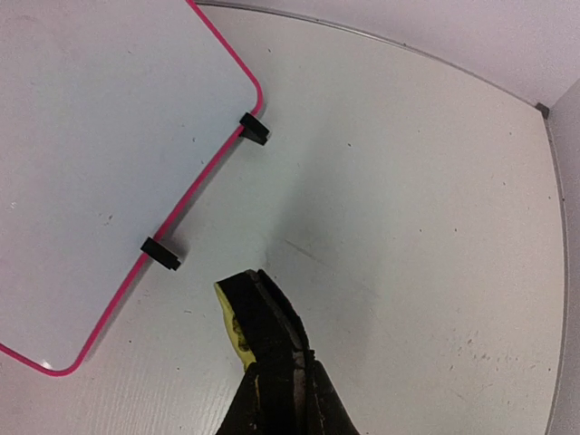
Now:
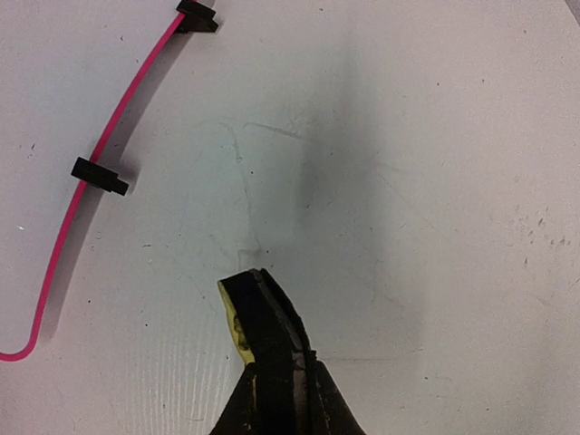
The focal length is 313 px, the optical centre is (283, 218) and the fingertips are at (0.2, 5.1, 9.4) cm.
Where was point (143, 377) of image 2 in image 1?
[168, 404]
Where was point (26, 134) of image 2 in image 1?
[108, 207]
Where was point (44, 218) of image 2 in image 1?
[111, 274]
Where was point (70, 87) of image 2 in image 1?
[147, 174]
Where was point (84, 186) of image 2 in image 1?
[145, 257]
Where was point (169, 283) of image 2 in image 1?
[201, 342]
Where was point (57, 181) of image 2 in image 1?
[126, 249]
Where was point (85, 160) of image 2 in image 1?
[151, 239]
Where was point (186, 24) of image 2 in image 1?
[241, 132]
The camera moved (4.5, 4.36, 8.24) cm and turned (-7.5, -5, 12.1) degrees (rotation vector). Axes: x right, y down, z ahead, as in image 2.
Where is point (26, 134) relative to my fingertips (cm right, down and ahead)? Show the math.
Same point in image 1: (108, 207)
Lens distortion: too large to triangulate
Estimated depth ≈ 15.4 cm
Right of the camera ≈ -17.1 cm
Down from the camera ≈ -5.6 cm
From the fingertips = (right, down, depth) - fingertips = (-17.1, -5.6, 15.4) - (0.2, 5.1, 9.4) = (-17.3, -10.7, 6.0) cm
Between the fingers? no
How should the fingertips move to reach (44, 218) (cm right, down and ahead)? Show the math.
Same point in image 1: (111, 274)
Lens distortion: too large to triangulate
Estimated depth ≈ 16.8 cm
Right of the camera ≈ -16.0 cm
Down from the camera ≈ 0.0 cm
From the fingertips = (right, down, depth) - fingertips = (-16.0, 0.0, 16.8) - (0.2, 5.1, 9.4) = (-16.2, -5.1, 7.4) cm
Between the fingers? no
